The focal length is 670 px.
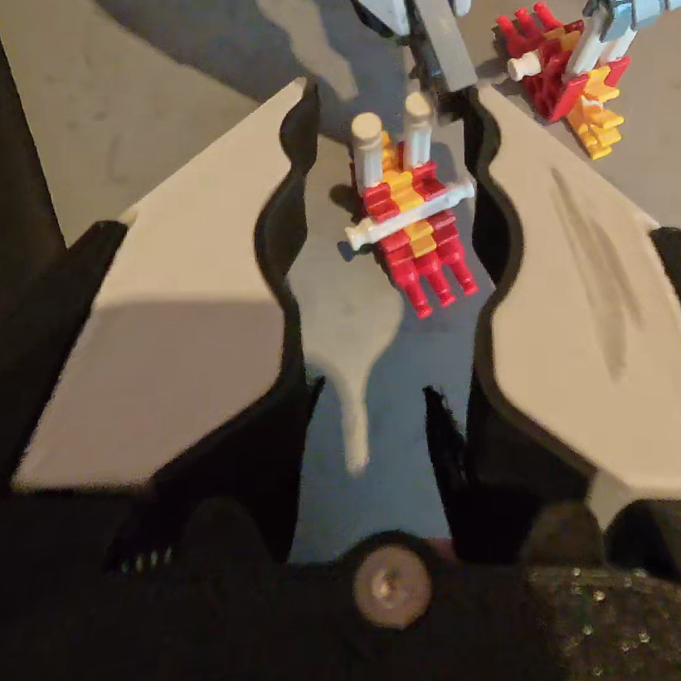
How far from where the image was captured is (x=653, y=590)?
5.7 cm

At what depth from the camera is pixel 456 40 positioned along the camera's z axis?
112 mm

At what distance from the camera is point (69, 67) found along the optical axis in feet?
0.62

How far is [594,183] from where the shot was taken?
0.318 ft

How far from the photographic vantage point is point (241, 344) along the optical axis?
0.08 metres
